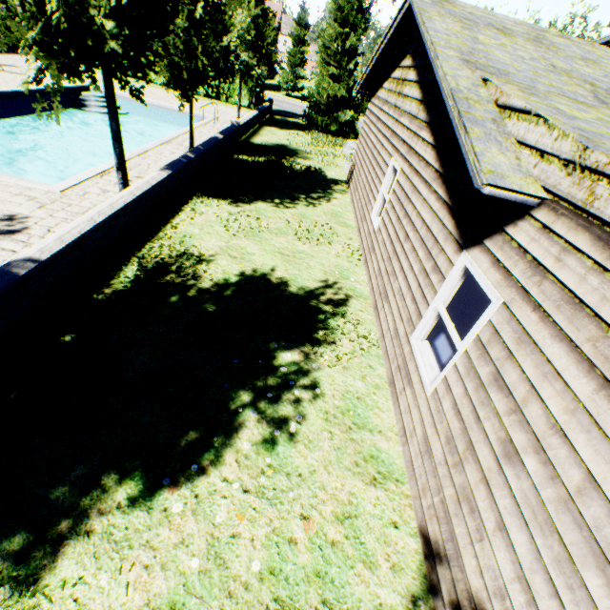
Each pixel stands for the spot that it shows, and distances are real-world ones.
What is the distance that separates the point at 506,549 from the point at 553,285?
2.13 metres

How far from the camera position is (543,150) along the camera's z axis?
2781 mm

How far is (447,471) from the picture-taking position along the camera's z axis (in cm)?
329

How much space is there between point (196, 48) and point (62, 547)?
43.9ft

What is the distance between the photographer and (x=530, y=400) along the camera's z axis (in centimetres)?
246

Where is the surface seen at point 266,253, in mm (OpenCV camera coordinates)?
(-986, -1327, 7793)

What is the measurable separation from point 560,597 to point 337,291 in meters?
5.71

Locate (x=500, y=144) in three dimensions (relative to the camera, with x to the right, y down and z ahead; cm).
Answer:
(198, -162, 308)

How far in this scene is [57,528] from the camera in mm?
2928

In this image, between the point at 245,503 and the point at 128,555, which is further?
the point at 245,503

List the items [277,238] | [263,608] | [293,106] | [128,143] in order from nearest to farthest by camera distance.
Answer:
[263,608]
[277,238]
[128,143]
[293,106]

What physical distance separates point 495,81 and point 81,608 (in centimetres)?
704

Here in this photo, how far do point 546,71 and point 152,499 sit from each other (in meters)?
8.40

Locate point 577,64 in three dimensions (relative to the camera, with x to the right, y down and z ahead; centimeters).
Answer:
(521, -460, 584)

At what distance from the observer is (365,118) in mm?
12922

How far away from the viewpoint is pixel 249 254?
24.7 feet

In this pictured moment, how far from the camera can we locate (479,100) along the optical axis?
3670 mm

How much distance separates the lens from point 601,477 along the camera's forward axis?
187 cm

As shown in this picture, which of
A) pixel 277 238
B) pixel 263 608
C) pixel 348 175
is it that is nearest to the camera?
pixel 263 608

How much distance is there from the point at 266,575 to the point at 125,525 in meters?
1.49

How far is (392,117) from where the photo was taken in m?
8.59

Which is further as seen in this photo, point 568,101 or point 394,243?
point 394,243

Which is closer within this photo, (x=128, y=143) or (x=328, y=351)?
(x=328, y=351)
